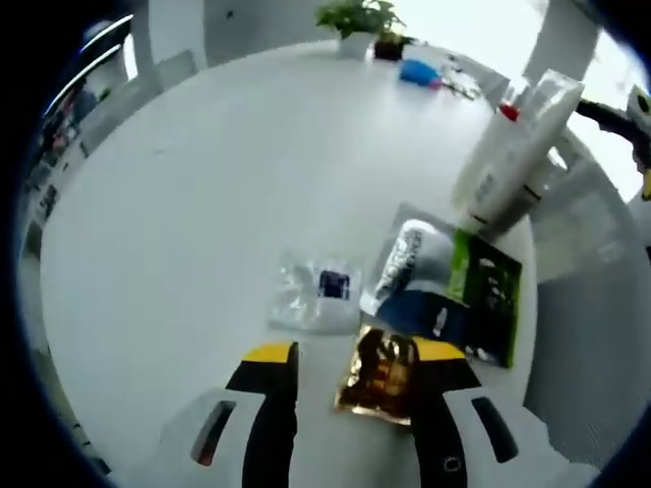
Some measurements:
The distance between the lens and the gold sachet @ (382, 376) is 129 mm.
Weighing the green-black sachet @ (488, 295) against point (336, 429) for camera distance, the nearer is point (336, 429).
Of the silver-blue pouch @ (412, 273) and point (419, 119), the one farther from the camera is point (419, 119).
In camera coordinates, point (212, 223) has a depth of 173 mm.
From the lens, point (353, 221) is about 191 mm away.
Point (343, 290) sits 158 mm from the camera.
